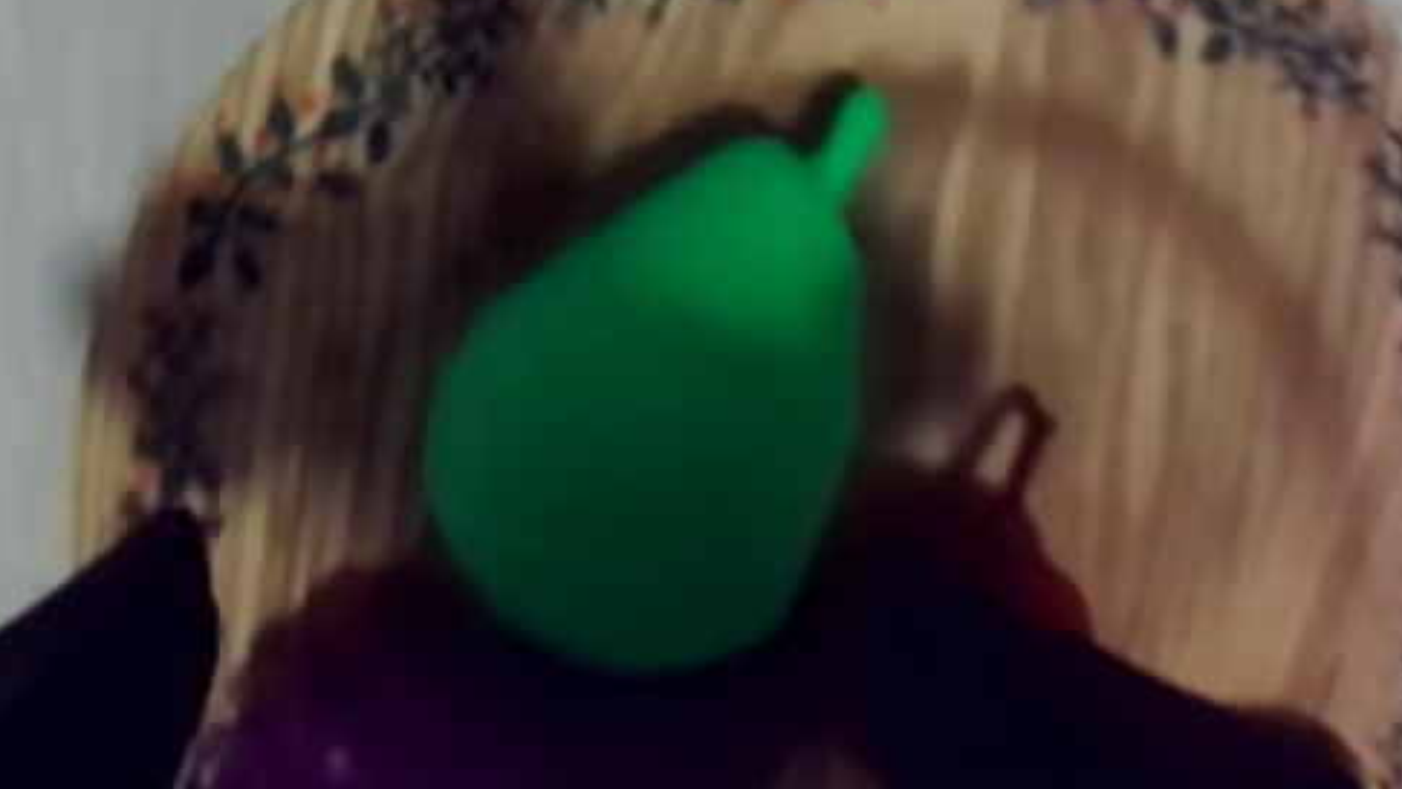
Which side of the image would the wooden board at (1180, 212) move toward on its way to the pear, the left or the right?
left
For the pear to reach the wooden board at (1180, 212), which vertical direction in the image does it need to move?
up
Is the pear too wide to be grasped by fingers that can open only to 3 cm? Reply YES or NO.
YES
